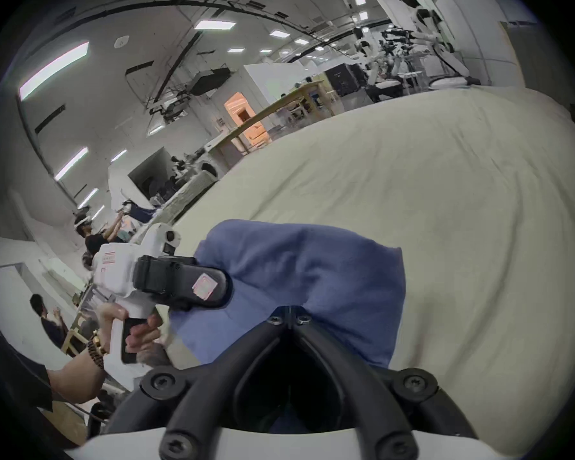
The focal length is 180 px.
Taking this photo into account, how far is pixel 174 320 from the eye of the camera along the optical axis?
0.524ft

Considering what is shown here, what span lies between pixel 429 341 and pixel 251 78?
25.624 ft

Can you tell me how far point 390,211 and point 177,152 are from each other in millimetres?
8069

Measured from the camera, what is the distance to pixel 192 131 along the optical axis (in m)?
6.477

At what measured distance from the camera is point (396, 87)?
2206mm

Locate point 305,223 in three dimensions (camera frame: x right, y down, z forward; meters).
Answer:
(0.025, -0.010, 0.258)

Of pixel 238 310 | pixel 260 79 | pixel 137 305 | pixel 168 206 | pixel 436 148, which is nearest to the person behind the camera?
pixel 238 310

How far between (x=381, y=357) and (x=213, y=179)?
7.566 ft

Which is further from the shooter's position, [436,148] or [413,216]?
[436,148]

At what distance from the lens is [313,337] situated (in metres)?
0.067

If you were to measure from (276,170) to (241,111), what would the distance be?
25.875 ft

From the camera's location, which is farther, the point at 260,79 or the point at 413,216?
the point at 260,79

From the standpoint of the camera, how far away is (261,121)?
6.612m

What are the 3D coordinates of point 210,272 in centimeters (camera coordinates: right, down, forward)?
(-7.2, 4.0, 15.9)

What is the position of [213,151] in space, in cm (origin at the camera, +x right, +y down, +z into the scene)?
(-110.5, -116.5, 241.7)

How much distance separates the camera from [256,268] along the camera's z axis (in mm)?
151

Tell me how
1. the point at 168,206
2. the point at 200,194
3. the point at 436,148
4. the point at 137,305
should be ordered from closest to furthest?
the point at 137,305, the point at 436,148, the point at 168,206, the point at 200,194

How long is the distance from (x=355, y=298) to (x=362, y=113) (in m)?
0.794

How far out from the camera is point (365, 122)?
1.644ft

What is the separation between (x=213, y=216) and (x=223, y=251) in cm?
42.0

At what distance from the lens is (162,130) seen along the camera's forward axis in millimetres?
5543

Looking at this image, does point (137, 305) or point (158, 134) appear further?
point (158, 134)

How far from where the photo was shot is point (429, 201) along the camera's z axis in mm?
163
